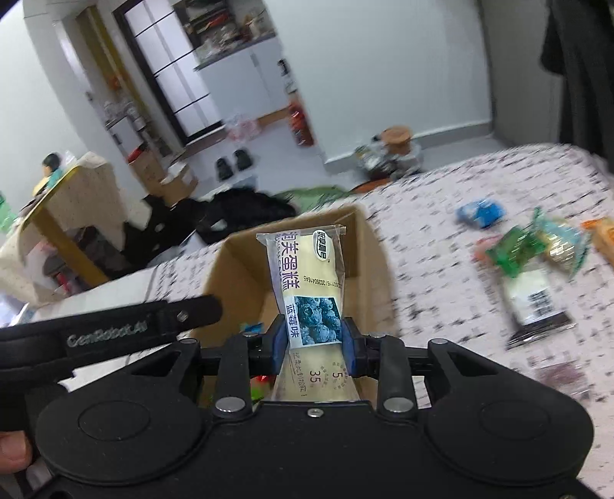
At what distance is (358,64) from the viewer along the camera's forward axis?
1067 millimetres

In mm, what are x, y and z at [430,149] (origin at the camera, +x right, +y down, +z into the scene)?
(591, -537, 1327)

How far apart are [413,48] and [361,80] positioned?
0.991 ft

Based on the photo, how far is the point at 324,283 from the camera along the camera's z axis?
0.14 m

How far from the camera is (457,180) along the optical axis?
1.223 feet

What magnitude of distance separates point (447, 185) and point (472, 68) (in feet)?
3.87

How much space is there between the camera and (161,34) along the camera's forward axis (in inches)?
77.41

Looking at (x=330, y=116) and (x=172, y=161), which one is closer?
(x=330, y=116)

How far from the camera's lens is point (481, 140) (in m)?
1.26

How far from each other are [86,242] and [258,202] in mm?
957

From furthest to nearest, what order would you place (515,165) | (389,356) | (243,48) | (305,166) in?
1. (243,48)
2. (305,166)
3. (515,165)
4. (389,356)

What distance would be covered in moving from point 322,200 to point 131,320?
1.23m

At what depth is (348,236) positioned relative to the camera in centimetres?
28.9

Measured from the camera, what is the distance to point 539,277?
0.22m

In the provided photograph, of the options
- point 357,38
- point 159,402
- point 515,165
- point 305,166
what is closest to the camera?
point 159,402

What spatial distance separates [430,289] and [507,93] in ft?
4.25

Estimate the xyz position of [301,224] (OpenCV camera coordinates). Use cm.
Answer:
(-1.5, -2.9, 28.9)

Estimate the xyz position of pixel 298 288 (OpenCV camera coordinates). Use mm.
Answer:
(-8, 17, 142)

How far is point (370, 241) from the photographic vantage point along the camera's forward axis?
9.87 inches

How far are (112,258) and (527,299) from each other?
1697mm

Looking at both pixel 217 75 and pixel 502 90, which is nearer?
pixel 502 90

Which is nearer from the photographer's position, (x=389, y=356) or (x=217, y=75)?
(x=389, y=356)

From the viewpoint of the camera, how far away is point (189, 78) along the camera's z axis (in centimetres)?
238.9
